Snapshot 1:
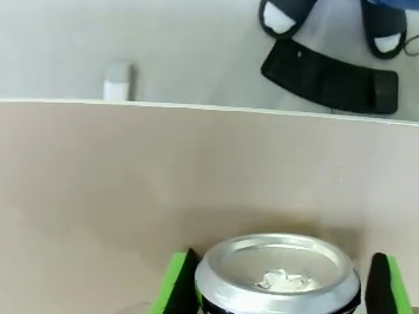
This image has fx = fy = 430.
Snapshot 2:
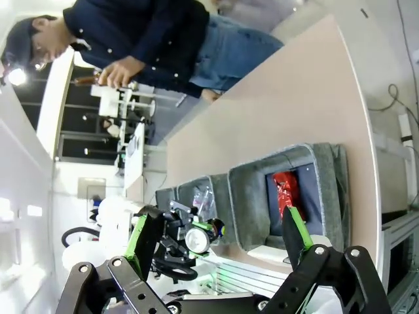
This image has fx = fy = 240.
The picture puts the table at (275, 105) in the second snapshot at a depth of 62 cm.
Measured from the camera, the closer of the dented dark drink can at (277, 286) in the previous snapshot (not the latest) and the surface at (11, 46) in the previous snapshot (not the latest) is the dented dark drink can at (277, 286) in the previous snapshot (not the latest).
